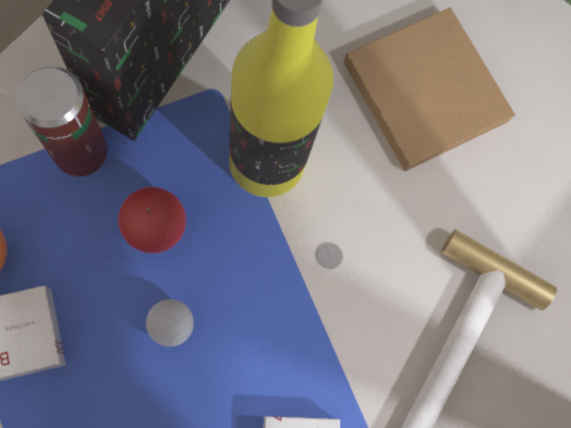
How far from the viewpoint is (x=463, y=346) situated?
0.66 m

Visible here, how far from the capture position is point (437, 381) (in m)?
0.65

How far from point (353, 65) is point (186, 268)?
263 mm

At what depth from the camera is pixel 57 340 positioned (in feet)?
2.08

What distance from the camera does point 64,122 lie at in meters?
0.57

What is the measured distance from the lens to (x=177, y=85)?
727 mm

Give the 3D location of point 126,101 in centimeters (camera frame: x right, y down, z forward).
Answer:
(-13.9, -9.8, 62.8)

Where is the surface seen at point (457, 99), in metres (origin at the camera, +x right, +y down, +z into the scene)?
(0.172, -0.114, 0.727)

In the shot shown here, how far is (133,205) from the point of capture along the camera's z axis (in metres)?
0.64

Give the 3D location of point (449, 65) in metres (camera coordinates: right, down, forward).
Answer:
(0.166, -0.150, 0.736)

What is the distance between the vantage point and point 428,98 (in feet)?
2.38

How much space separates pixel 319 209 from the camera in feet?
2.32

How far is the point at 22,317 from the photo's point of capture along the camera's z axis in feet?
2.06
